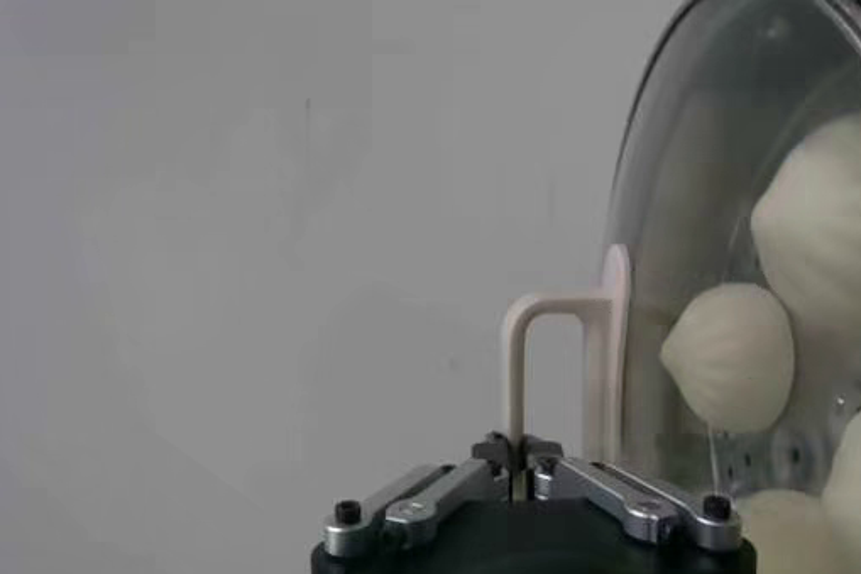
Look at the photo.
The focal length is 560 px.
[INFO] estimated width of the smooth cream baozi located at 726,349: 6.1 cm.
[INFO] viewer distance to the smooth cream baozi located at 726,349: 27.0 cm.
